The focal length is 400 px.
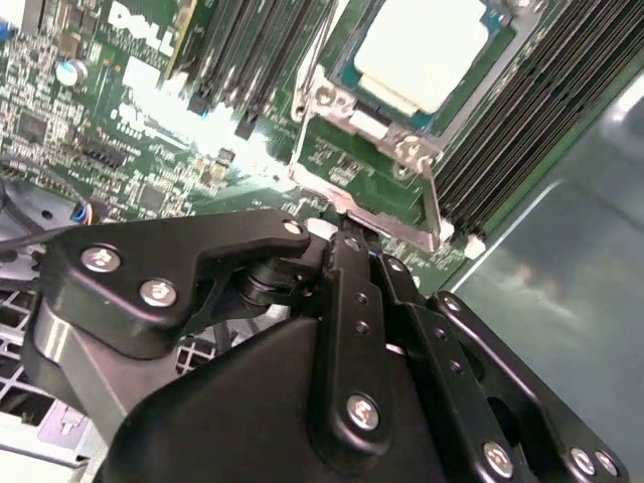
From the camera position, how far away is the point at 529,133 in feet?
0.608

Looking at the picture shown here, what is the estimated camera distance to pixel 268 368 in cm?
7.1

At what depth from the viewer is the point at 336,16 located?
0.158 meters

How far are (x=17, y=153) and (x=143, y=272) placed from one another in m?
0.165

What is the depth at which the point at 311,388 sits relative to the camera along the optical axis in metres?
0.070

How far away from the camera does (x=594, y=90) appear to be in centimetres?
17.6

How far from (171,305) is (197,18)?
0.370 ft

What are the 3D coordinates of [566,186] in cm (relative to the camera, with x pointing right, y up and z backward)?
(11.5, 2.5, -18.6)

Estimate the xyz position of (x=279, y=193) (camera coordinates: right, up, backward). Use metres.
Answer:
(-0.021, 0.023, -0.200)

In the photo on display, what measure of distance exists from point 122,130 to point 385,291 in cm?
14.4

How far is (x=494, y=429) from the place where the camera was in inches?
2.84

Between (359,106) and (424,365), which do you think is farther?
(359,106)

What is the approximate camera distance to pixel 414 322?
3.78 inches

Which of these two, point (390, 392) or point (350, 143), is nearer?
point (390, 392)

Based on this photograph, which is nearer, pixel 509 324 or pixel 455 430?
pixel 455 430

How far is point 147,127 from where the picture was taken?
18.1cm

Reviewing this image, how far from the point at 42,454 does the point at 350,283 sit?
174 mm

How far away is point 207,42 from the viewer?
16.0 cm

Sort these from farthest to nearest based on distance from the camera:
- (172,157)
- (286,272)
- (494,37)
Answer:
(172,157) > (494,37) > (286,272)

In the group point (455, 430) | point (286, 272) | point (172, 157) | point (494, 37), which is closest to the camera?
point (455, 430)

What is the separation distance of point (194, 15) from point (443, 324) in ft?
0.413

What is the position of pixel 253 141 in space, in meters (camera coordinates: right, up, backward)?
(-0.031, 0.046, -0.186)

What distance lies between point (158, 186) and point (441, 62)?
0.142 m
